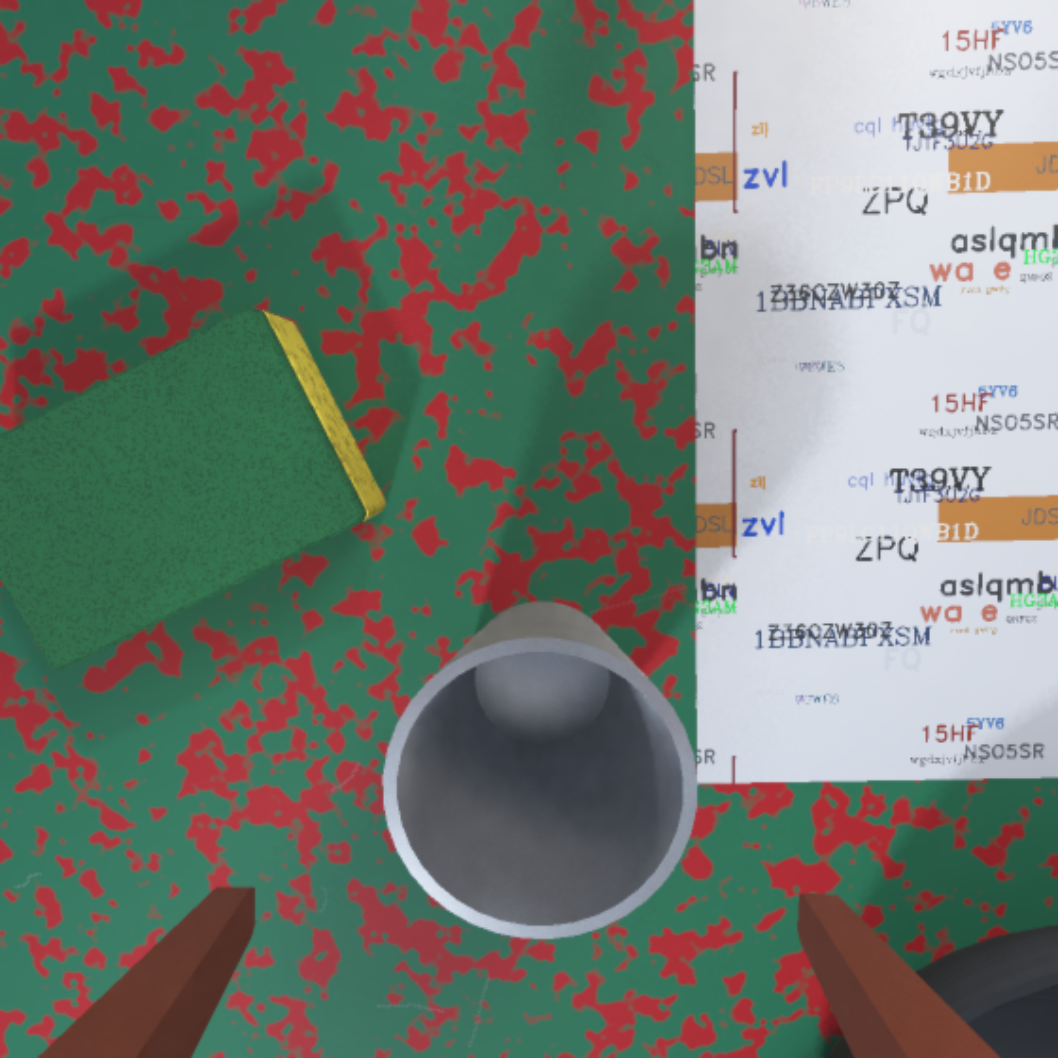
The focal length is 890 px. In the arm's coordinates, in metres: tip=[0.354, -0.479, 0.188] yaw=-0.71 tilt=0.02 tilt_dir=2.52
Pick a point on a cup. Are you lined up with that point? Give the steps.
Cup: at (541, 779)
Where the gripper would land: (536, 684)
Error right in the image: about 0.001 m
Error up in the image: about -0.021 m
Image right, in the arm's axes = (cos(yaw), sin(yaw)) = (cos(-0.71), sin(-0.71)) = (0.758, -0.652)
Image up, in the arm's axes = (-sin(yaw), cos(yaw)) = (0.652, 0.758)
Move = error right * image right + error up * image up = 0.001 * (0.758, -0.652) + (-0.021) * (0.652, 0.758) = (-0.013, -0.017) m
Goal = tip + move = (0.354, -0.479) + (-0.013, -0.017) = (0.341, -0.496) m
Distance to move = sqrt((-0.013)^2 + (-0.017)^2) = 0.021 m
Lined up (within 0.02 m)? 0.021 >= 0.02, so no
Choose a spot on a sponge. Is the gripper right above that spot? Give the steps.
Sponge: at (174, 484)
Where the gripper would land: (536, 684)
Error right in the image: about -0.095 m
Error up in the image: about 0.061 m
Image right, in the arm's axes = (cos(yaw), sin(yaw)) = (cos(-0.71), sin(-0.71)) = (0.758, -0.652)
Image up, in the arm's axes = (-sin(yaw), cos(yaw)) = (0.652, 0.758)
Move = error right * image right + error up * image up = -0.095 * (0.758, -0.652) + 0.061 * (0.652, 0.758) = (-0.032, 0.108) m
Goal = tip + move = (0.354, -0.479) + (-0.032, 0.108) = (0.322, -0.371) m
Distance to move = sqrt((-0.032)^2 + 0.108^2) = 0.113 m
Lined up (within 0.02 m)? 0.113 >= 0.02, so no
